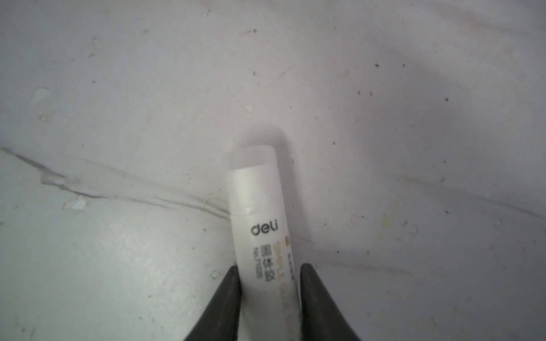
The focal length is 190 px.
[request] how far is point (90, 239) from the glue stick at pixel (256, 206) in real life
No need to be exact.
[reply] 0.09 m.
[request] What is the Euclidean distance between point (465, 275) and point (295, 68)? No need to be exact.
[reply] 0.15 m.
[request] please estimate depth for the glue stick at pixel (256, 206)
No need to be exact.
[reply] 0.08 m.
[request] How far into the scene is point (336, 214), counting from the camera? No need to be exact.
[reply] 0.11 m.
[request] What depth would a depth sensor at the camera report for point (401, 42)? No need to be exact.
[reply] 0.12 m.
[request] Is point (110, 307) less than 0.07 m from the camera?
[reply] No.
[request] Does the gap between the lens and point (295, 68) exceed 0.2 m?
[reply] No.
